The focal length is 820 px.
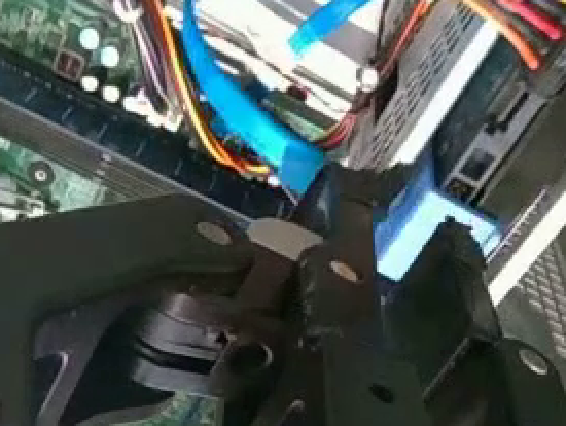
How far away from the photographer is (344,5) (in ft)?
0.861

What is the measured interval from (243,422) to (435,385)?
0.033 meters

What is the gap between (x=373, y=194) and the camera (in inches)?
5.76

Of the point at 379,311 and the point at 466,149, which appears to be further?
the point at 466,149

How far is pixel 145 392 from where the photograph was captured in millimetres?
105

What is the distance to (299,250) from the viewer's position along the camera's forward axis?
12.0cm

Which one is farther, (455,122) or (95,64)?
(95,64)

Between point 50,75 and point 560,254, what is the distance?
0.213 m

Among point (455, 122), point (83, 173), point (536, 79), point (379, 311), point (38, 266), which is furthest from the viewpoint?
point (83, 173)

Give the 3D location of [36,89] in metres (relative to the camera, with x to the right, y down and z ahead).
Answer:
(-0.095, -0.047, 0.329)

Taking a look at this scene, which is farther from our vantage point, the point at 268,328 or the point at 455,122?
the point at 455,122

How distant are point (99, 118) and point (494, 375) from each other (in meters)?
0.250

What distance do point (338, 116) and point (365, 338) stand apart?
0.826ft

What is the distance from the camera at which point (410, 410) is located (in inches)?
3.42

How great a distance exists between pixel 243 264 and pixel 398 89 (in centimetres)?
14.8

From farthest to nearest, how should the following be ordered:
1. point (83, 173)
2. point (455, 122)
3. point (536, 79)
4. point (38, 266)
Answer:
point (83, 173)
point (455, 122)
point (536, 79)
point (38, 266)

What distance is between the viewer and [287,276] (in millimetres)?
114

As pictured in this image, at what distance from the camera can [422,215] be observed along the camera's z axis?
0.197 m

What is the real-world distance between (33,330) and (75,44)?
0.270 m

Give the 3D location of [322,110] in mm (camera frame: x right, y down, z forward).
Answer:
(17, -43, 348)

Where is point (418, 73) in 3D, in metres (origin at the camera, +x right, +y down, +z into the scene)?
(0.038, -0.039, 0.230)

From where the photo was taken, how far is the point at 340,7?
26.2 centimetres

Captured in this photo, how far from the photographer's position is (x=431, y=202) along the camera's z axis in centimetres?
19.5
